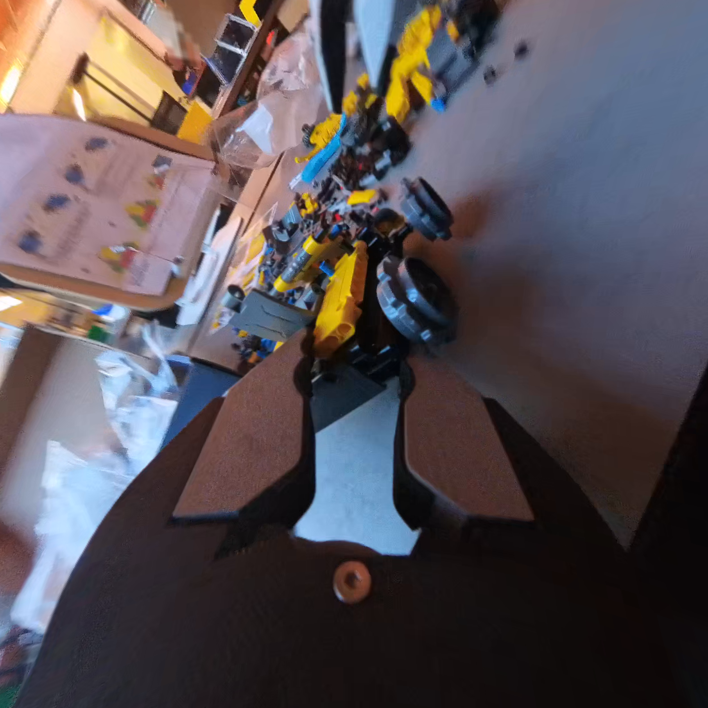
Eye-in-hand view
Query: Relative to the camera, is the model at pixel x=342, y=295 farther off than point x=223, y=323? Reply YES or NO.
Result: NO
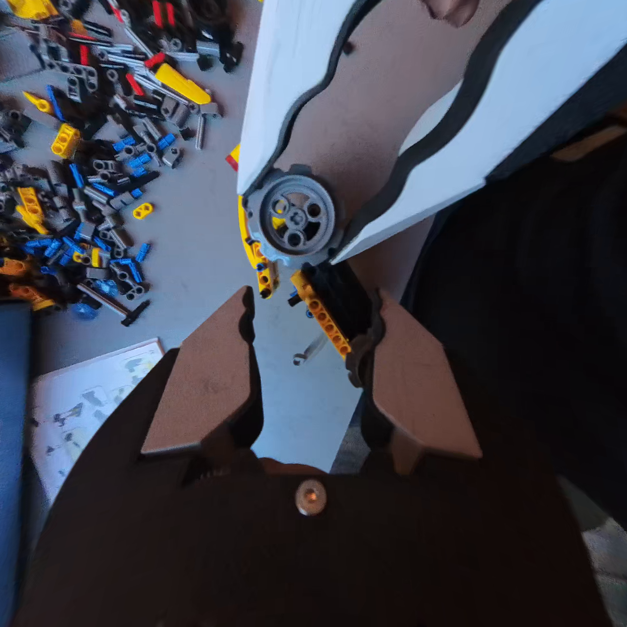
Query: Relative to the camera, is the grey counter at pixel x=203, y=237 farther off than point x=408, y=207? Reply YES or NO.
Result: YES
